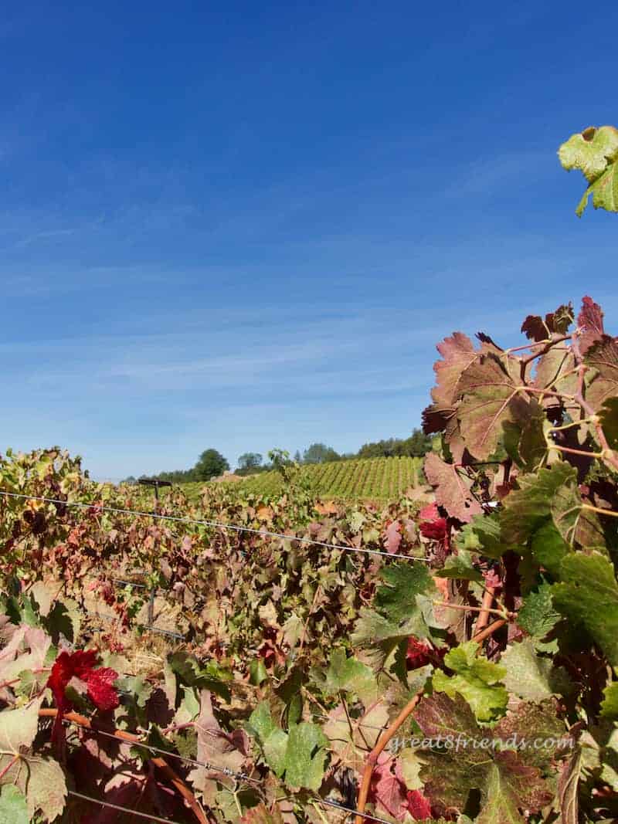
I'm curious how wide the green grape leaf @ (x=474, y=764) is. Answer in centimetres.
Roughly 11 cm.
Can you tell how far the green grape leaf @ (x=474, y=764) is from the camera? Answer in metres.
Roughly 1.10 m.
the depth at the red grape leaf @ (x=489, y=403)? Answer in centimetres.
Roughly 115 cm.
